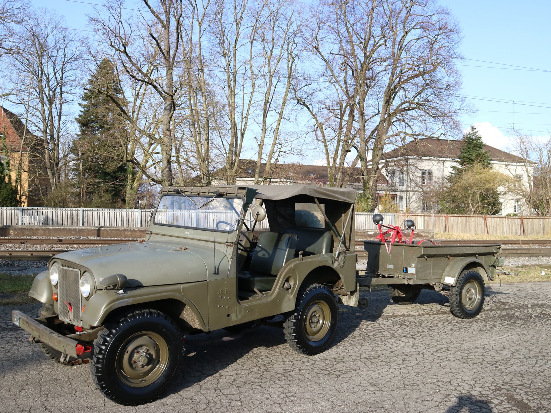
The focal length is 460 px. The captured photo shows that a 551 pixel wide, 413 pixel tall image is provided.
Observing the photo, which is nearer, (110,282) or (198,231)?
(110,282)

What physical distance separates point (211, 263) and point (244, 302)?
65 cm

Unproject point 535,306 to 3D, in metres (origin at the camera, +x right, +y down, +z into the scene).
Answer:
(5.22, 2.01, 9.10)

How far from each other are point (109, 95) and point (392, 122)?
1913cm

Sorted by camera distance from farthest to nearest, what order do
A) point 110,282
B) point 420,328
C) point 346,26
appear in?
1. point 346,26
2. point 420,328
3. point 110,282

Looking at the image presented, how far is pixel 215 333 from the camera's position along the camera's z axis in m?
6.78

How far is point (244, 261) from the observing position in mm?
6483

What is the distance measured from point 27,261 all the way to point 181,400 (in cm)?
1080

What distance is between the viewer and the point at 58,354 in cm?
521

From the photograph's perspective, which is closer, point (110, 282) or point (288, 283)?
point (110, 282)

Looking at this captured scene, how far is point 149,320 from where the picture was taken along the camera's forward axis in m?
4.46

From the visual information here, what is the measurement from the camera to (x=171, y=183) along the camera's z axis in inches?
923

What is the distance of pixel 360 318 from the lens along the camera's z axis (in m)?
7.95

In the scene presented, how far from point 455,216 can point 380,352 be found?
25.7m

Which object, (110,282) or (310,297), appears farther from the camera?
(310,297)

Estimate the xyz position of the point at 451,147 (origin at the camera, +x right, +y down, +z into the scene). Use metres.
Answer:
(11.94, -3.99, 30.96)

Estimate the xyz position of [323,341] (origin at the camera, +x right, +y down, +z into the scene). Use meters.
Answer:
(0.65, 1.81, 6.22)

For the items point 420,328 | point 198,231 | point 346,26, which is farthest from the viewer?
point 346,26

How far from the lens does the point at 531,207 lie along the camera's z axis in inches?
1441

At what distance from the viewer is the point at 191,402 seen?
4.56 meters

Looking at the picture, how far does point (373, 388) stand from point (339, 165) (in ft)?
90.5

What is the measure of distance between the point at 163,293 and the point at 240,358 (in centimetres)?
184

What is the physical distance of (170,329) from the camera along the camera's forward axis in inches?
181
